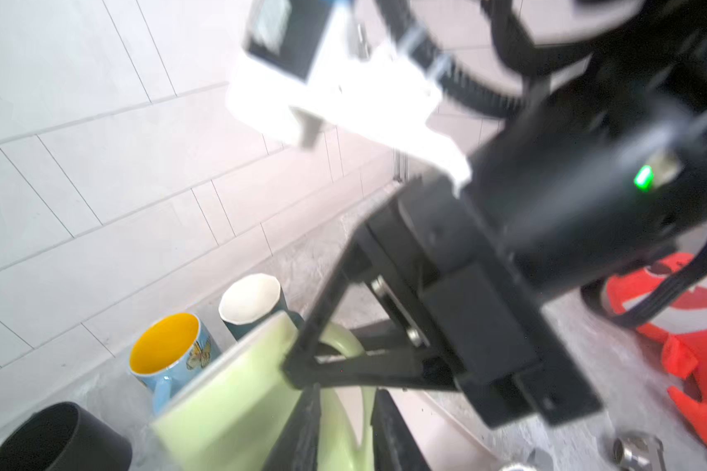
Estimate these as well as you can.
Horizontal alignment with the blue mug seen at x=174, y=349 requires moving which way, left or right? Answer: Left.
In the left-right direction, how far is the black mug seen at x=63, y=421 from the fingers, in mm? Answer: Left by 326 mm.
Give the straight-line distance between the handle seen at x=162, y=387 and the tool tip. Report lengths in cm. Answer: Roughly 30.5 cm.
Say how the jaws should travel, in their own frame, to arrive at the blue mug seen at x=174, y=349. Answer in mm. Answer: Left by 227 mm, down by 206 mm and forward by 215 mm.
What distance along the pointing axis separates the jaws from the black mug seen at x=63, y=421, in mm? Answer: Roughly 141 mm.
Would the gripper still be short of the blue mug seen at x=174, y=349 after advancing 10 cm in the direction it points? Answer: Yes.
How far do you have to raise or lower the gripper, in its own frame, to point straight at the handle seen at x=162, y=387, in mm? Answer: Down by 184 mm.
